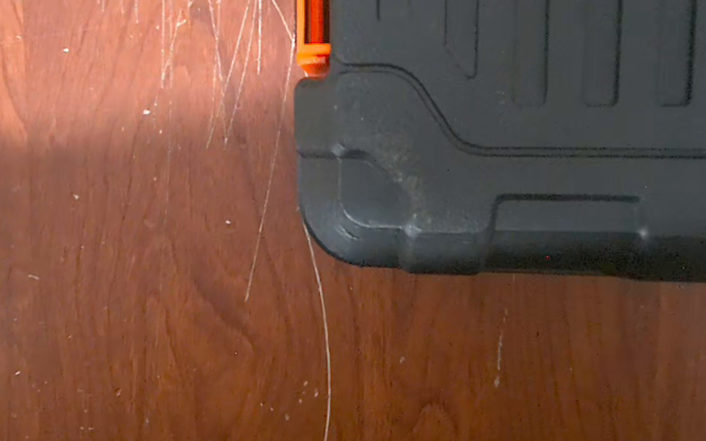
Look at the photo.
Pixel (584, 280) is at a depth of 0.221 metres.
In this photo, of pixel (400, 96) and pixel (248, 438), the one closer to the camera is pixel (400, 96).
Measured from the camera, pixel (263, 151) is 0.224 metres away.
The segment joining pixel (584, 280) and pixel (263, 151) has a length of 0.138 metres.
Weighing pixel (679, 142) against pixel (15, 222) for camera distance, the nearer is pixel (679, 142).
